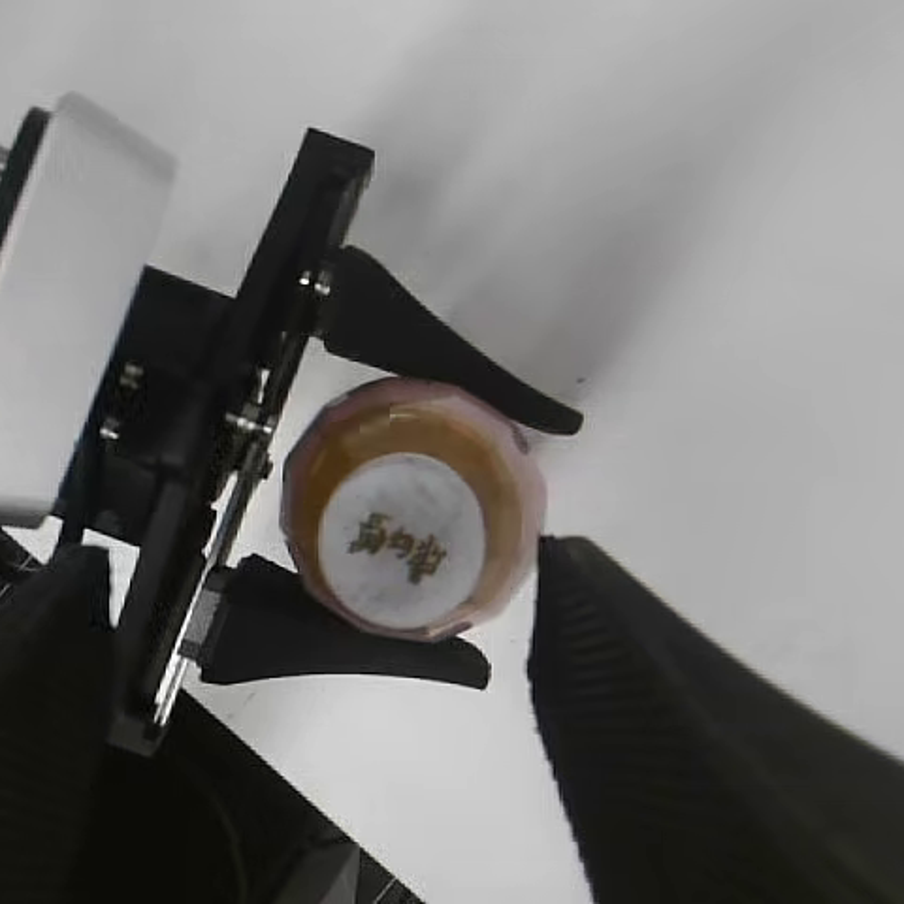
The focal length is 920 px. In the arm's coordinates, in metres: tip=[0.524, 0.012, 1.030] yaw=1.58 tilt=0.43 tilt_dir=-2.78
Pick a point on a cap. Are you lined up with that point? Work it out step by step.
Cap: pixel (403, 532)
Going straight down, the gripper lands at: (356, 557)
Error right in the image ≈ 0.009 m
Error up in the image ≈ 0.004 m
Image right, in the arm's axes = (cos(yaw), sin(yaw)) = (cos(1.58), sin(1.58)) = (-0.009, 1.000)
Image up, in the arm's axes = (-sin(yaw), cos(yaw)) = (-1.000, -0.009)
Move = error right * image right + error up * image up = 0.009 * (-0.009, 1.000) + 0.004 * (-1.000, -0.009) = (-0.004, 0.009) m
Goal = tip + move = (0.524, 0.012) + (-0.004, 0.009) = (0.520, 0.021) m
Distance to move = sqrt((-0.004)^2 + 0.009^2) = 0.010 m
Lined up (within 0.02 m)? 0.010 < 0.02, so yes
